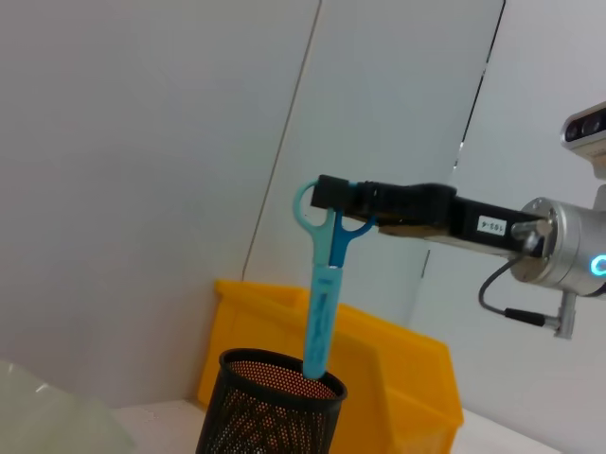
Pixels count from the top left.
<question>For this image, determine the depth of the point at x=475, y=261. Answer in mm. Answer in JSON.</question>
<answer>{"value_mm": 862}</answer>
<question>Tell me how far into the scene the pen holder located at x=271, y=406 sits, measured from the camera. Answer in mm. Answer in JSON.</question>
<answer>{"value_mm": 326}</answer>
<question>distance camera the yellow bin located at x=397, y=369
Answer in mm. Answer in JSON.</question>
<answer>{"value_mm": 568}</answer>
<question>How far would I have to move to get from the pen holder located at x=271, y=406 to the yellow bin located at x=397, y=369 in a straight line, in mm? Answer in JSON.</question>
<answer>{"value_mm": 271}</answer>
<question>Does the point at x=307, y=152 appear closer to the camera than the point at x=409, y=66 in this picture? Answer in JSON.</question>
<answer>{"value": true}</answer>
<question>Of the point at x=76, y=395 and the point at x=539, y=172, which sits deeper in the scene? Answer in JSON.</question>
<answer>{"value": "point at x=539, y=172"}</answer>
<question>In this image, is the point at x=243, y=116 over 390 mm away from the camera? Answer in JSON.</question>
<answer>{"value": true}</answer>
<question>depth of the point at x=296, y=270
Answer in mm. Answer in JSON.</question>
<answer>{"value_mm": 647}</answer>
